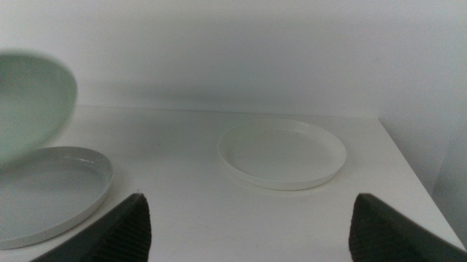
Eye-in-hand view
(1) From this vantage point, how far off is the green bowl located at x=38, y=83? Round it.
Solution: I'd say 41 centimeters.
(2) how far left or right do the fingers have to go to be in line with the green bowl
Round it.
Solution: Should be 25 centimeters left.
